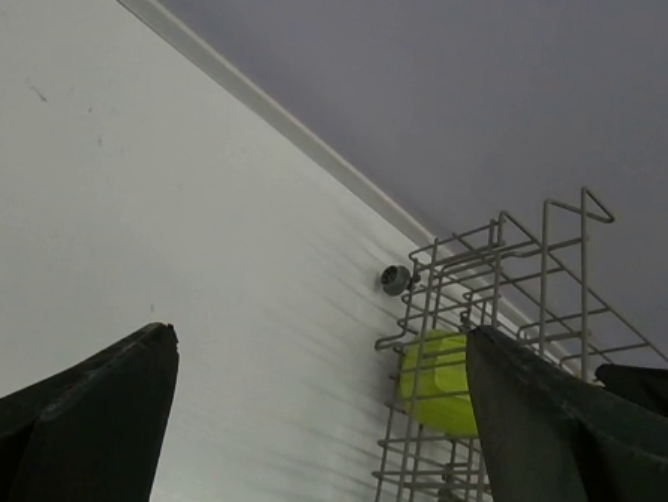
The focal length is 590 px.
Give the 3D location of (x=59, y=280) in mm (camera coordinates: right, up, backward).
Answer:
(-201, -22, -431)

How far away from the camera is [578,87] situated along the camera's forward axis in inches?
20.89

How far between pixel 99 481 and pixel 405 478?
50.1 centimetres

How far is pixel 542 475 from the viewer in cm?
9.0

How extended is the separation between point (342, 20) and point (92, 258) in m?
0.300

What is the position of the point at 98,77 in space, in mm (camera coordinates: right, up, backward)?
(-200, 147, -502)

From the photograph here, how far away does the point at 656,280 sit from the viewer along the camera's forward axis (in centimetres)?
72.4

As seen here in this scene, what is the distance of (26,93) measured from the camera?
1.497 ft

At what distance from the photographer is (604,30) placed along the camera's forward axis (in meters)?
0.481

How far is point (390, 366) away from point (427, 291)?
9.3cm

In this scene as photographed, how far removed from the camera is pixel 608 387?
0.501 metres

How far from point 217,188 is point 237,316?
0.123 meters

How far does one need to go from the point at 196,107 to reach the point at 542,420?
0.527 meters

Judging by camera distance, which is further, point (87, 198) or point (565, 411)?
point (87, 198)

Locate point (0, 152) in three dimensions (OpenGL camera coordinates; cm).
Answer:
(-24.3, 7.2, -43.1)

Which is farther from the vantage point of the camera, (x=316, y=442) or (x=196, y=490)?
(x=316, y=442)

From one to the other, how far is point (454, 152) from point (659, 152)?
0.200 m

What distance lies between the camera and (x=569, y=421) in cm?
8.1

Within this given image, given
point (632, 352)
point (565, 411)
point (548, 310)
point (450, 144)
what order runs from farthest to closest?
point (632, 352) > point (548, 310) > point (450, 144) > point (565, 411)

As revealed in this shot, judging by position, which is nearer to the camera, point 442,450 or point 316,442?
point 316,442

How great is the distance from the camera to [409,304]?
2.153ft

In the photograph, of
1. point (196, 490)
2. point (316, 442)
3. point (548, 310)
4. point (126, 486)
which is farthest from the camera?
point (548, 310)

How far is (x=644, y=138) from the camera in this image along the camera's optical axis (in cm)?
55.7
